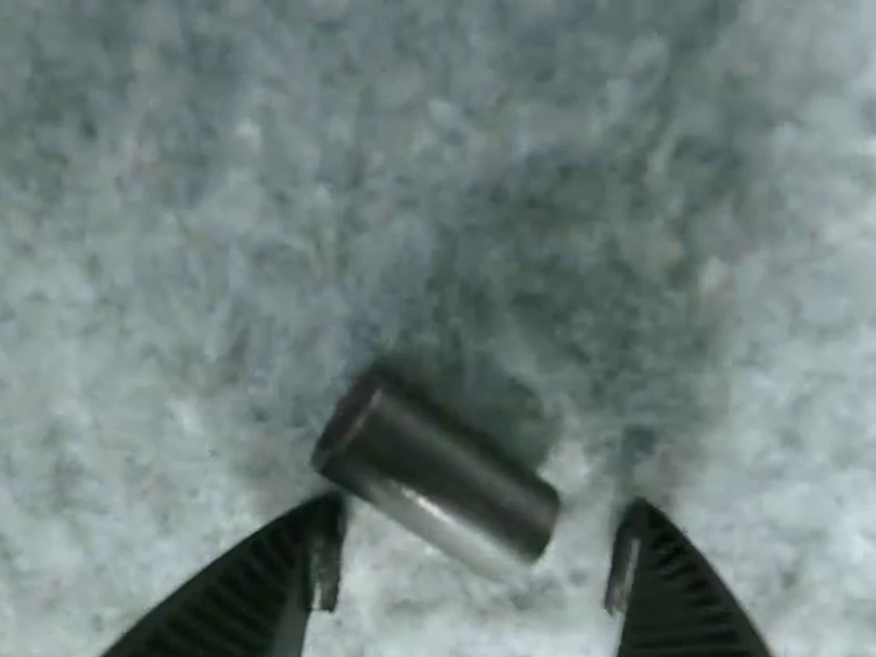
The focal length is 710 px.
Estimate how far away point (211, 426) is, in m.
0.107
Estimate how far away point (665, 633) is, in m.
0.091
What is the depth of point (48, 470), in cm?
10.8
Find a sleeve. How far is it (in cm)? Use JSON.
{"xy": [440, 472], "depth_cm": 10.2}
